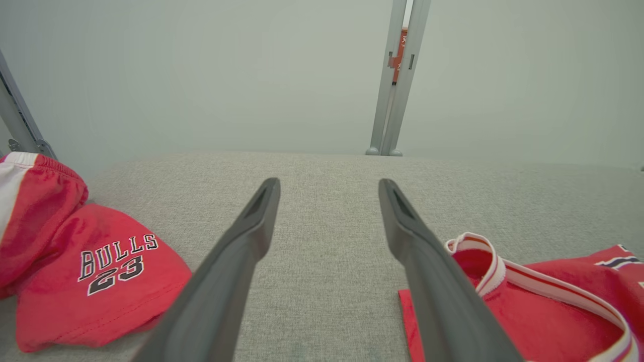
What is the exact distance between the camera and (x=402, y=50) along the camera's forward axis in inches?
23.18

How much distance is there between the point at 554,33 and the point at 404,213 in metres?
0.789

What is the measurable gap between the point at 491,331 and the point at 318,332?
0.153 m

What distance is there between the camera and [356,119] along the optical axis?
68.3 centimetres

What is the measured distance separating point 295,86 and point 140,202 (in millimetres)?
458

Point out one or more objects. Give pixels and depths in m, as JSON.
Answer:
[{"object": "jersey", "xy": [543, 301], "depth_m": 0.165}, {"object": "metal post", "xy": [405, 84], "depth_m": 0.629}]

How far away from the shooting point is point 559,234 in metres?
0.262

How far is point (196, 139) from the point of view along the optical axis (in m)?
0.708

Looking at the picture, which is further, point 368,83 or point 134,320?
point 368,83

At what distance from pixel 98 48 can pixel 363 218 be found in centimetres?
75.5

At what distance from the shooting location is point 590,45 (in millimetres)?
568

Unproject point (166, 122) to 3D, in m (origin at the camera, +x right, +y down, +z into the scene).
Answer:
(-0.432, -0.140, 0.680)

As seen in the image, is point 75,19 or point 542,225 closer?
point 542,225

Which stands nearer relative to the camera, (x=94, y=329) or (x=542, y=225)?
(x=94, y=329)

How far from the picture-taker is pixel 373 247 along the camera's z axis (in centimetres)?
23.7

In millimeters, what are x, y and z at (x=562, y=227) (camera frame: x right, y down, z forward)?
(281, 64, 273)

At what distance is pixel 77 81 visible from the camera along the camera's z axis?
61.4cm

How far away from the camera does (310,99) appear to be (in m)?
0.652
